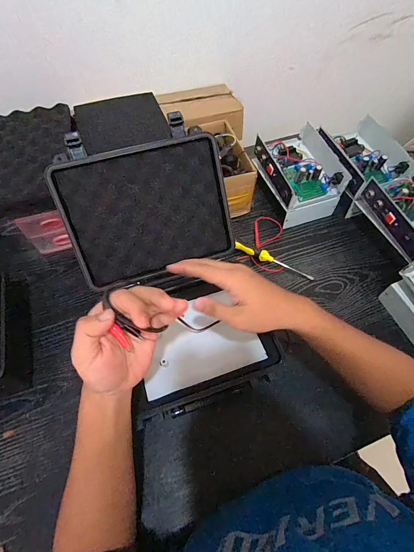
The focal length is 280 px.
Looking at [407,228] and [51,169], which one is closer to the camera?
[51,169]

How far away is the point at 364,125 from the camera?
744 mm

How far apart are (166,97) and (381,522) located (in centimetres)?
122.3

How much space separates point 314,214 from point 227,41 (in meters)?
1.17

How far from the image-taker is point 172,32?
53.20 inches

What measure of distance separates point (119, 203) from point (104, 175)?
5.0cm

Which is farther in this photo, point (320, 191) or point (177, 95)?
point (177, 95)

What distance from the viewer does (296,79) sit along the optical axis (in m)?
1.43

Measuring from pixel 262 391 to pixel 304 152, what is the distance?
596 millimetres

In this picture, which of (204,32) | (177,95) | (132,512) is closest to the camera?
(132,512)

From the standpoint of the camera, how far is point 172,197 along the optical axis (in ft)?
1.65

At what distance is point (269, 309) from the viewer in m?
0.34

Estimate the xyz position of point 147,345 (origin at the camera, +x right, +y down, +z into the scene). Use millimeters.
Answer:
(-70, 81, 331)

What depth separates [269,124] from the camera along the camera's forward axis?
161.3 centimetres

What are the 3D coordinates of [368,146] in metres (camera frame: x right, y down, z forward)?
(0.427, -0.342, 0.750)

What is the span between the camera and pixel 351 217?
72.2 cm

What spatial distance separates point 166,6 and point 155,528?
1.80m

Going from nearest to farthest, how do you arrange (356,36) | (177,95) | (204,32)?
(177,95) < (356,36) < (204,32)

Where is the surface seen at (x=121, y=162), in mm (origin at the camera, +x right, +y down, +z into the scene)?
(-140, -187, 467)

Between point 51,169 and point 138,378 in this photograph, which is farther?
point 51,169

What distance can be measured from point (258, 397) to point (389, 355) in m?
0.24

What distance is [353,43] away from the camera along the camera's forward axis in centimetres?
123.2

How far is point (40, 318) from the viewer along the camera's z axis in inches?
23.47
